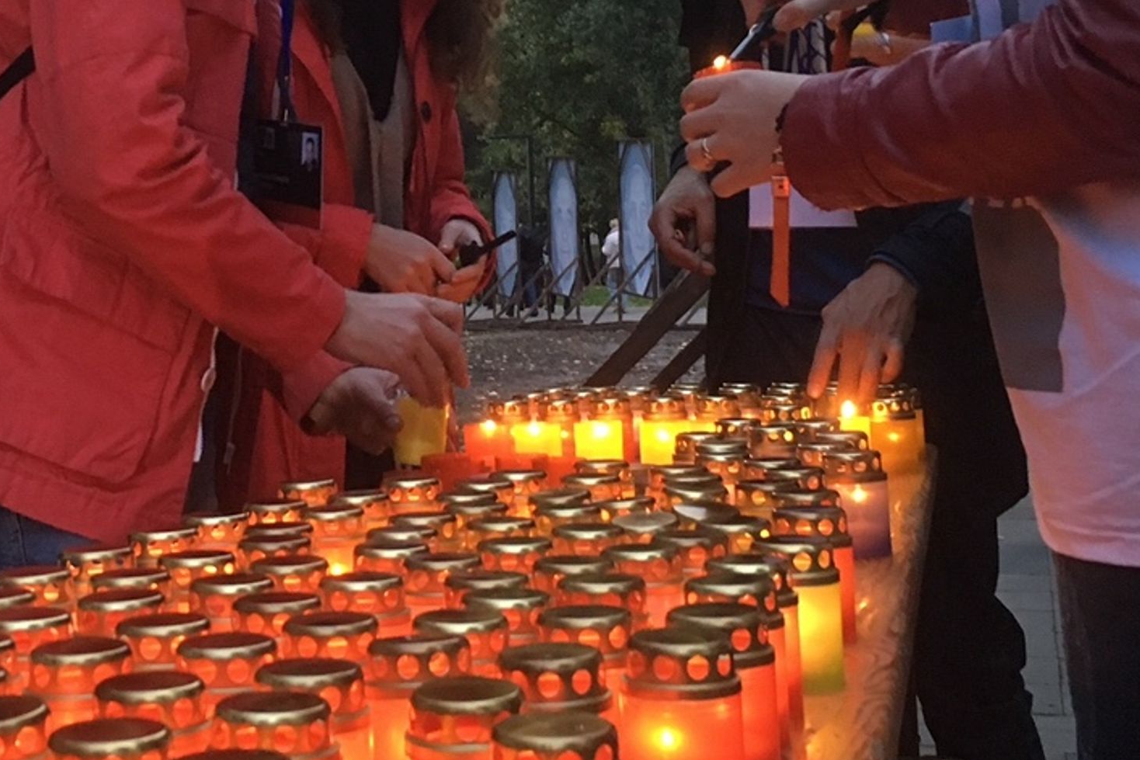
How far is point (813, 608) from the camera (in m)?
1.551
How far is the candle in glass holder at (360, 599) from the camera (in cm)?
143.9
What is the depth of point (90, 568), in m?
1.719
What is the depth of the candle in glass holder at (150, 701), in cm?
112.1
